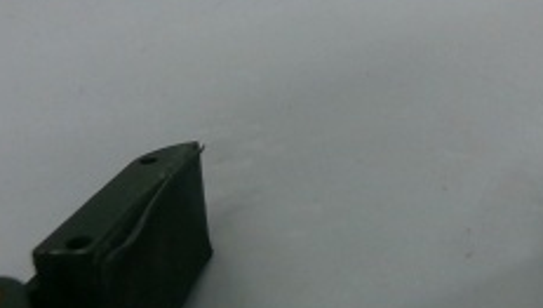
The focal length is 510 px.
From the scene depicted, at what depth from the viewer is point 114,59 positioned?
141mm

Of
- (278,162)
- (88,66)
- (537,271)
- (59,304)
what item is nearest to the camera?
(59,304)

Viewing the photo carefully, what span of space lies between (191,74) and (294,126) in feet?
0.103

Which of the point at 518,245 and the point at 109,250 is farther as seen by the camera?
the point at 518,245

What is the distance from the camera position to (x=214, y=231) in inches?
4.55

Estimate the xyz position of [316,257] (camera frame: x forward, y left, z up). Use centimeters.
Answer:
(10.9, -1.0, -2.2)

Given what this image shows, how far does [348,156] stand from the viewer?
4.63 inches

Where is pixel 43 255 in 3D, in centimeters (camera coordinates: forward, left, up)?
(6.7, 2.7, -1.2)

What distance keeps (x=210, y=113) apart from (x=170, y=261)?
0.053m

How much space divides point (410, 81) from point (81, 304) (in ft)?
0.288

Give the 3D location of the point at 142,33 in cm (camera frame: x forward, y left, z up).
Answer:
(14.4, 3.4, 3.2)

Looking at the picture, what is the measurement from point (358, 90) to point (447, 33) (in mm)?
29

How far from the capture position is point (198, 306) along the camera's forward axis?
109 mm

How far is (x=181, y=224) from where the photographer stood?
0.086 metres

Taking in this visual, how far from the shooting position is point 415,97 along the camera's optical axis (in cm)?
12.1

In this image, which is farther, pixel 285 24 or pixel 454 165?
pixel 285 24

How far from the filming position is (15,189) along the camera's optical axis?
12.9 centimetres

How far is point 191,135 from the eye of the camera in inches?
5.03

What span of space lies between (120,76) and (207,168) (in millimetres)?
36

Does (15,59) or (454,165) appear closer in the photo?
(454,165)

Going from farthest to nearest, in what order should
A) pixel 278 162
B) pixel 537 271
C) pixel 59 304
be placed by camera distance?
pixel 278 162
pixel 537 271
pixel 59 304

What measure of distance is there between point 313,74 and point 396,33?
0.025m

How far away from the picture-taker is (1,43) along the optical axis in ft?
0.492
